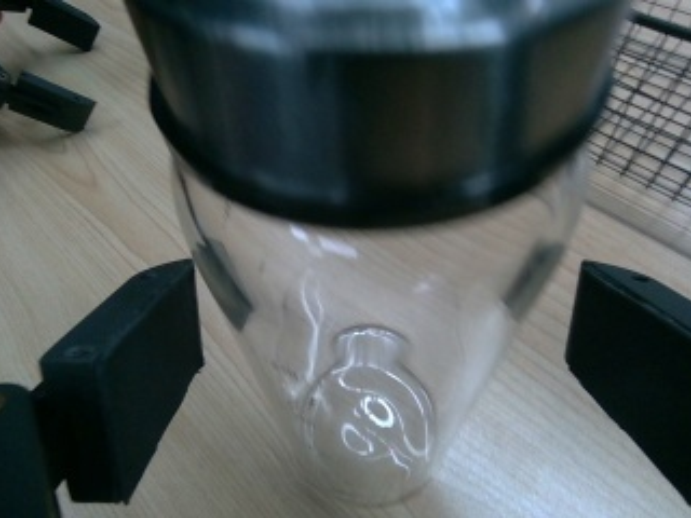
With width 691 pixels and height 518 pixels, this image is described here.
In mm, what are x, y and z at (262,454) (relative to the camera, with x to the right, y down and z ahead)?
(-31, 73, 174)

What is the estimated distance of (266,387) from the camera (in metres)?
0.187

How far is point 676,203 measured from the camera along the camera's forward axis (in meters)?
0.233

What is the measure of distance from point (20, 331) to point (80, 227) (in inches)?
2.36

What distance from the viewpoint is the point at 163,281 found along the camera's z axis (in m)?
0.087

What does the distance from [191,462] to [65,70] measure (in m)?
0.296

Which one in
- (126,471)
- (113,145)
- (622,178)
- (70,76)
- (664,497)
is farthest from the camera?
(70,76)

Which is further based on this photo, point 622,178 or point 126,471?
point 622,178

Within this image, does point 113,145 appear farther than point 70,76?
No

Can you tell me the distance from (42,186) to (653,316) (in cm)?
29.4

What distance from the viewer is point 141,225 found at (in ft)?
0.793

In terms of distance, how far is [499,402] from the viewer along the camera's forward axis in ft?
0.594

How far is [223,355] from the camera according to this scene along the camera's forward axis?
0.650 ft

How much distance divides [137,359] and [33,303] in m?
0.183

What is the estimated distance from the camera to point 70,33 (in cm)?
32.9

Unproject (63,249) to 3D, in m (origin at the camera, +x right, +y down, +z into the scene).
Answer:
(-0.142, -0.005, 0.235)

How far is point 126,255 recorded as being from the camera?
0.757ft
